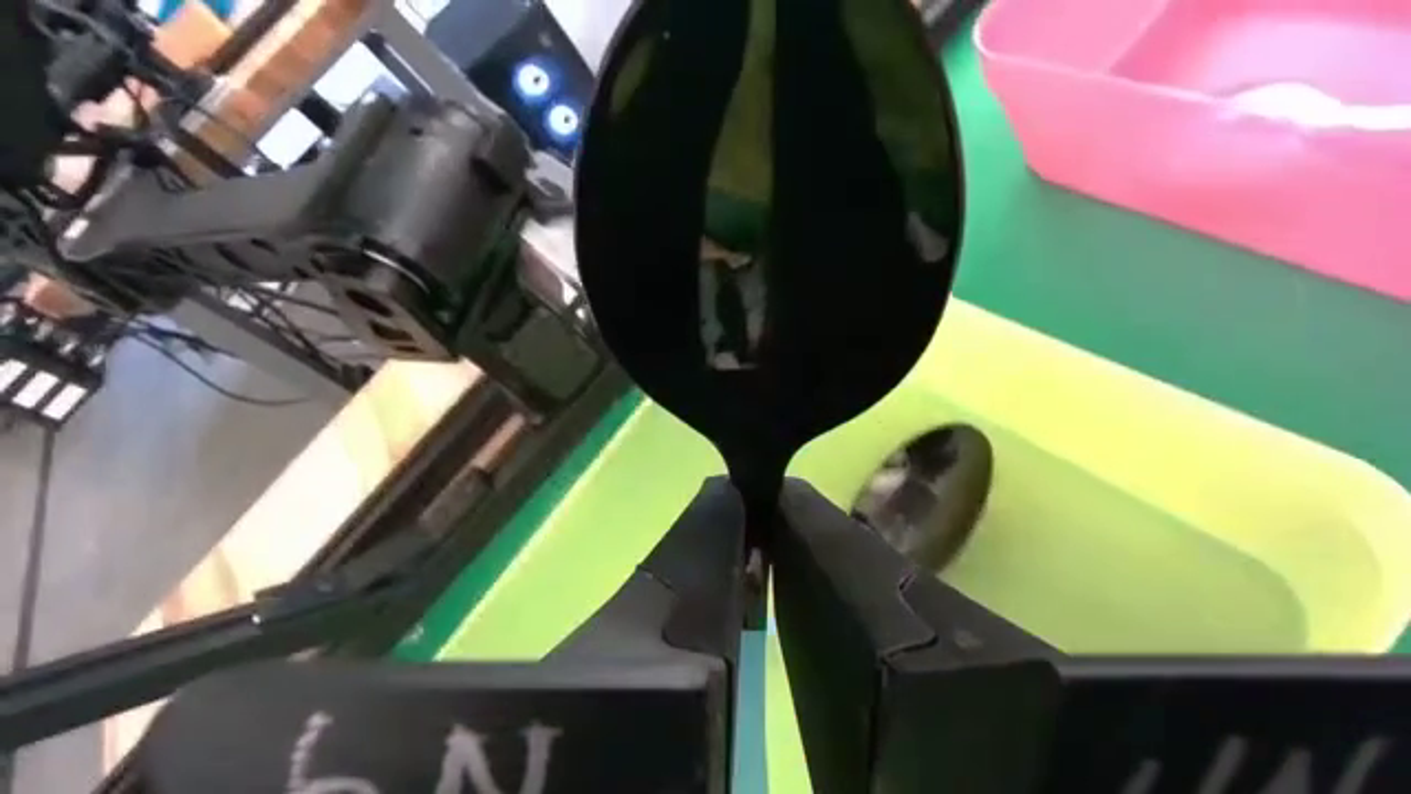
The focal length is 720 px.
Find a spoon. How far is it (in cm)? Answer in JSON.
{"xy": [772, 188], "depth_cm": 7.9}
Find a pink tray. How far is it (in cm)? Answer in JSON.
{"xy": [1213, 111], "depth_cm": 19.7}
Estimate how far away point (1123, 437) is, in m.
0.191
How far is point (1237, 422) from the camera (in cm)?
15.3
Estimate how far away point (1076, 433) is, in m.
0.206
